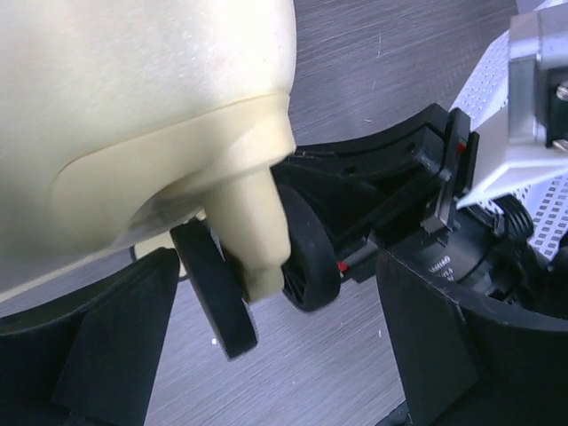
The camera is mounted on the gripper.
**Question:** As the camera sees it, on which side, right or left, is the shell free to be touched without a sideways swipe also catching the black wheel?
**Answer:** Left.

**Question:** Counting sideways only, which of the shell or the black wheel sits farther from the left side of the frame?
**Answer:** The black wheel.

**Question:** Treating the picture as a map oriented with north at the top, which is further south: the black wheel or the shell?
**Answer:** The black wheel.

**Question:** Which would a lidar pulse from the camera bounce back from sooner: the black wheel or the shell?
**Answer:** The shell.

